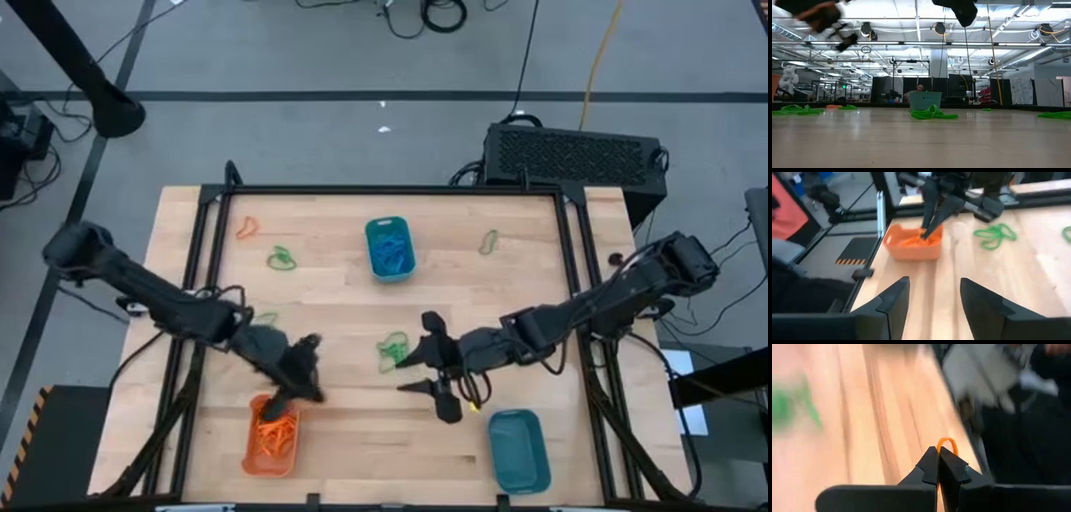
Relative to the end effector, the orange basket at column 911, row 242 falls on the left.
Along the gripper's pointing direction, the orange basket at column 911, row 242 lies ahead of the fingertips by twelve inches.
